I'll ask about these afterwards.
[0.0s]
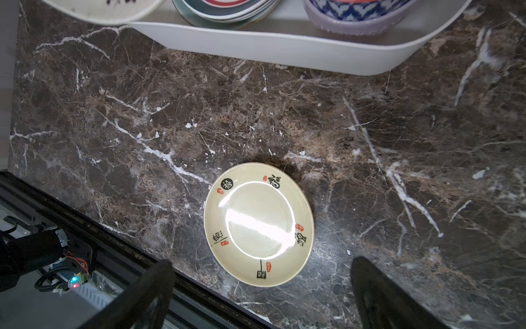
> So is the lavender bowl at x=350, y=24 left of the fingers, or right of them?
right
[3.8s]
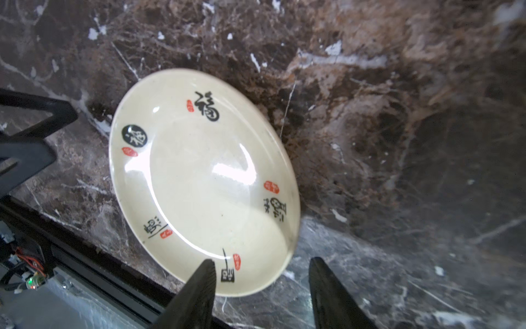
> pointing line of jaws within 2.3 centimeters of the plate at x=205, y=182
no
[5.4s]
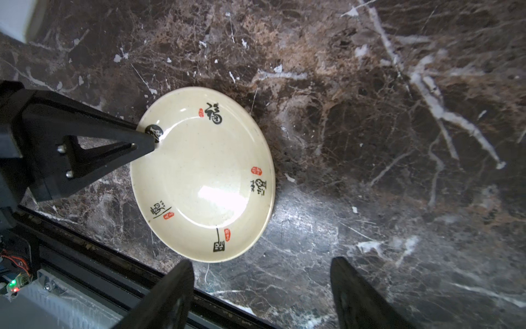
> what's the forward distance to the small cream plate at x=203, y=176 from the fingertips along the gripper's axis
around 9.5 centimeters
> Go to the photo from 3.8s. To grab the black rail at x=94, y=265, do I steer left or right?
left
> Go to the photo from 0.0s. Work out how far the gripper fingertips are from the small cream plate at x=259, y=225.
around 15.9 centimeters
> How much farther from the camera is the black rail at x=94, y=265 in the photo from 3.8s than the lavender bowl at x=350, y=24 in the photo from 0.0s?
9.0 centimeters
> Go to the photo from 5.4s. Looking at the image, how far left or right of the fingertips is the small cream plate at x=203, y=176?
left 5.6 centimeters
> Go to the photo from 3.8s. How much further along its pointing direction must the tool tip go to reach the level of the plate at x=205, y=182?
around 5.3 centimeters
